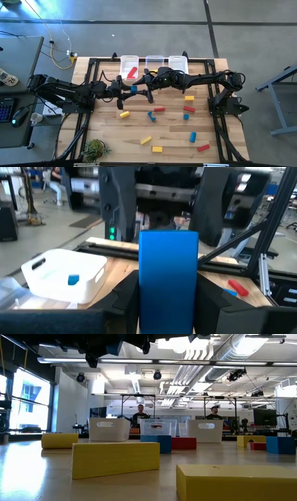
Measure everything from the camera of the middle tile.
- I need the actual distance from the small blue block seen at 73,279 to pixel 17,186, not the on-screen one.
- Looks like 460 cm.
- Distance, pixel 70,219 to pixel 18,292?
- About 417 cm, straight-line.
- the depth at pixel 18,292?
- 40 cm.
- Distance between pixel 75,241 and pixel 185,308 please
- They're about 316 cm apart.
